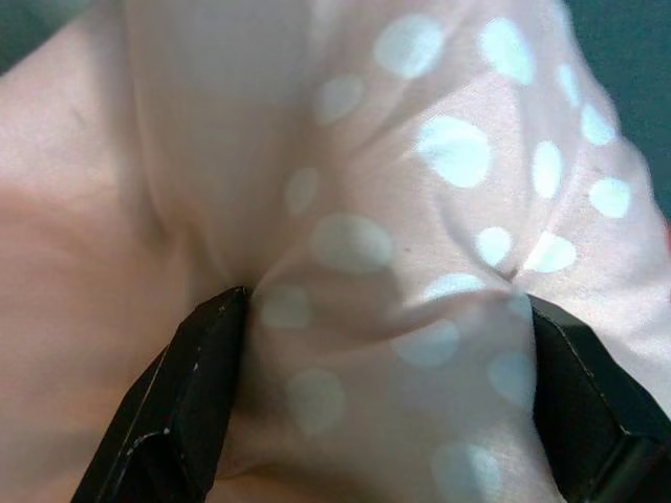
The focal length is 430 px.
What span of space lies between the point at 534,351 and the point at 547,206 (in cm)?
3.5

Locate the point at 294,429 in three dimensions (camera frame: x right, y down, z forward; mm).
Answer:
(-8, 36, 83)

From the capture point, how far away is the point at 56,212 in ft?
0.356

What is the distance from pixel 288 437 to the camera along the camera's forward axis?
83 mm

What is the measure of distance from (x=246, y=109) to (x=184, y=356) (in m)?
0.053

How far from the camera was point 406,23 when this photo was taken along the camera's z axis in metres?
0.081

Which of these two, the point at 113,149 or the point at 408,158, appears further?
the point at 113,149

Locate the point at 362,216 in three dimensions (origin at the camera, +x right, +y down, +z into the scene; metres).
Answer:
(0.005, -0.006, 0.080)

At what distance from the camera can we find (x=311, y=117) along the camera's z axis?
86 mm

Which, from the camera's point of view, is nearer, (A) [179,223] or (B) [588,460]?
(B) [588,460]

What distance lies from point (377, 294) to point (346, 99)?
1.53 inches

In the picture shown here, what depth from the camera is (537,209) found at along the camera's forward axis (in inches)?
3.80

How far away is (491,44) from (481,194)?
30 millimetres

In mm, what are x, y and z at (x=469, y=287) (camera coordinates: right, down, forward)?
(26, 8, 82)

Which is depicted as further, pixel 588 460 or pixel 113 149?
pixel 113 149

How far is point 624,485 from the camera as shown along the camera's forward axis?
0.069 metres

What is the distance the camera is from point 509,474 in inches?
2.82

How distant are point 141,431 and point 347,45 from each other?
79 mm

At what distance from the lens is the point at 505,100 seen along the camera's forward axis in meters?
0.084

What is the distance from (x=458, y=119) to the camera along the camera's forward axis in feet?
0.264

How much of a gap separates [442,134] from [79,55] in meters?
0.093
